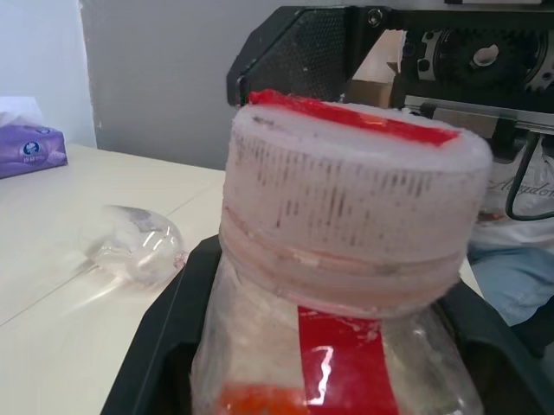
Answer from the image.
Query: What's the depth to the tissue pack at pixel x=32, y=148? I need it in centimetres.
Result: 53.8 cm
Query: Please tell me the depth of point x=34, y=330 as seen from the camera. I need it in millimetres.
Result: 257 mm
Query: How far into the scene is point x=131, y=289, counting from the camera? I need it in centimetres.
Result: 30.7 cm
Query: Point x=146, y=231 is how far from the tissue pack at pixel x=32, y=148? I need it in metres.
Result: 0.374 m
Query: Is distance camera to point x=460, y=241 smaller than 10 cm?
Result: yes
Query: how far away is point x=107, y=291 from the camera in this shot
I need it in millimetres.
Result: 303 mm
